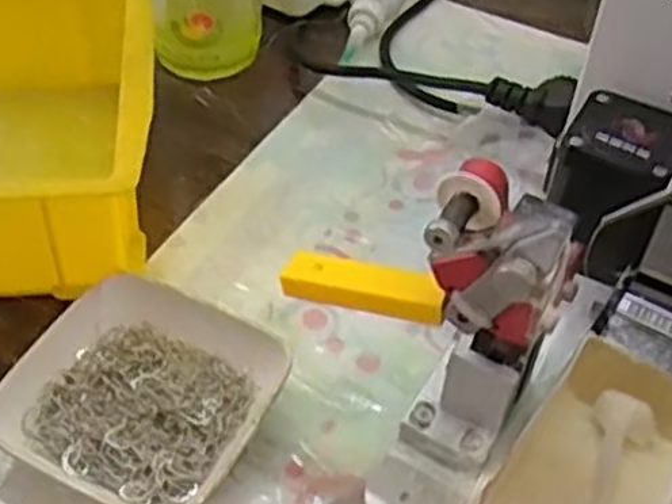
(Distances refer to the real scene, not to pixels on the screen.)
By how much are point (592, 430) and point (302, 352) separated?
4.96 inches

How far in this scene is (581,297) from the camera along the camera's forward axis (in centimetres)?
38.0

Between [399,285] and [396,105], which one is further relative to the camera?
[396,105]

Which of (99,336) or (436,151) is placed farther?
(436,151)

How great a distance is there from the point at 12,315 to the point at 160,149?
132mm

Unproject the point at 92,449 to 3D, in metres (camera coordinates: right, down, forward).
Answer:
(-0.094, 0.076, 0.353)

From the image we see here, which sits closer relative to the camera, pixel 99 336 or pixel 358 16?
pixel 99 336

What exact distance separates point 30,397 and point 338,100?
0.252m

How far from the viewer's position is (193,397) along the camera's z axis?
37.4 cm

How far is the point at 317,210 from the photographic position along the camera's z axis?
46.9cm

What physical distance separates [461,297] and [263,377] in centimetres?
12.7

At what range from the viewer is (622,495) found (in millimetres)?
328

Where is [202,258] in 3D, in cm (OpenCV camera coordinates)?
(-6.5, 0.3, 44.7)

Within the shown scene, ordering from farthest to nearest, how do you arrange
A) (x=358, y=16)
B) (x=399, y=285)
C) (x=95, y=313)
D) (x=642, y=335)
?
(x=358, y=16)
(x=95, y=313)
(x=642, y=335)
(x=399, y=285)

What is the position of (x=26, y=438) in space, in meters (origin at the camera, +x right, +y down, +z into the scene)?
(-0.121, 0.073, 0.359)

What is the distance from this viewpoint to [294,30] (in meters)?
0.569

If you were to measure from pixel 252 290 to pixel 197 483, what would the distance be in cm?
10.9

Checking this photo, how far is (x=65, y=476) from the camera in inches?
13.47

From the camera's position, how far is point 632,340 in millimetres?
341

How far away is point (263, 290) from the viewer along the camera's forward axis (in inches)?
17.05

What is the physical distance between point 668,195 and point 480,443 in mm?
134

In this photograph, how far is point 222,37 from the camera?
1.691 ft

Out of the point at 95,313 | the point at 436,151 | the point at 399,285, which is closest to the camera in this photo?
the point at 399,285
